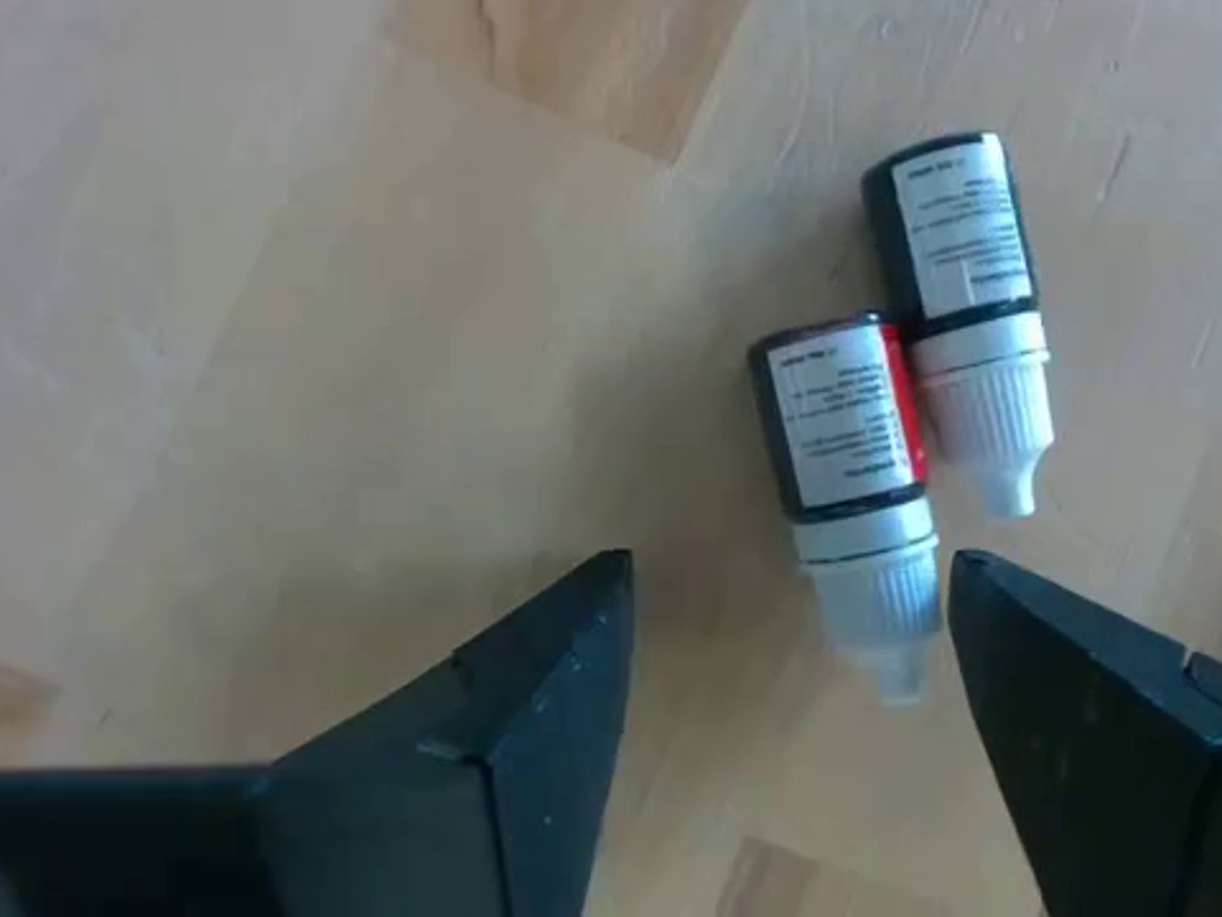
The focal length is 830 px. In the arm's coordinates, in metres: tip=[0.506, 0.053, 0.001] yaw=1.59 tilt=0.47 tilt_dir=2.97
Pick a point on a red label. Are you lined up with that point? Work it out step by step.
Red label: at (843, 434)
Where the gripper would land: (814, 598)
Offset right in the image ≈ 0.001 m
Offset up in the image ≈ 0.020 m
Image right, in the arm's axes = (cos(yaw), sin(yaw)) = (cos(1.59), sin(1.59)) = (-0.019, 1.000)
Image up, in the arm's axes = (-sin(yaw), cos(yaw)) = (-1.000, -0.019)
Move = offset right × image right + offset up × image up = 0.001 × (-0.019, 1.000) + 0.020 × (-1.000, -0.019) = (-0.020, 0.001) m
New position = tip + move = (0.506, 0.053) + (-0.020, 0.001) = (0.486, 0.054) m
Distance to move = √((-0.020)² + 0.001²) = 0.02002 m
Lined up (within 0.02 m)? 0.02002 ≥ 0.02, so no
